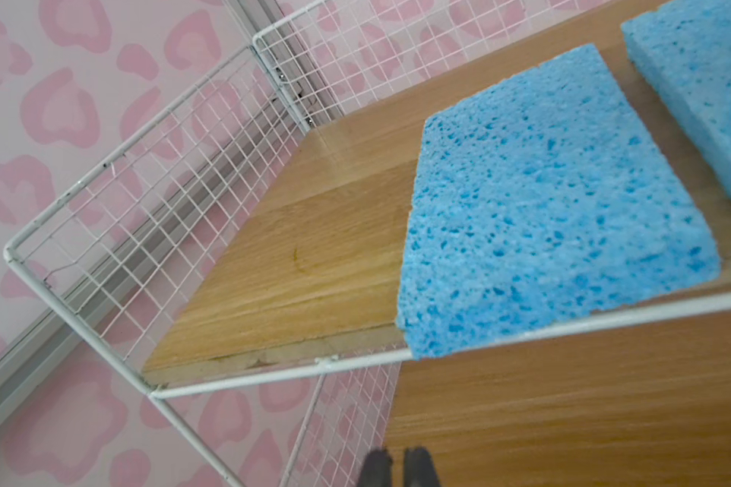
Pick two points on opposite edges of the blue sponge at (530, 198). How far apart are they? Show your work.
True size ≈ 7.5 cm
Opposite edges: (407, 236), (664, 158)
Size in the image = √((664 - 407)² + (236 - 158)²) = 269 px
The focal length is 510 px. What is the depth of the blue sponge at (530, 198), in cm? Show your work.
Depth = focal length × true size / size in the image = 510 × 7.5 / 269 = 14.2 cm
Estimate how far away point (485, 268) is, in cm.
13.3
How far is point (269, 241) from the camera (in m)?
0.24
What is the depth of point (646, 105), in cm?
17.3
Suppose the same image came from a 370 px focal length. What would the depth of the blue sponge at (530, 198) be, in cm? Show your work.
Depth = focal length × true size / size in the image = 370 × 7.5 / 269 = 10.3 cm
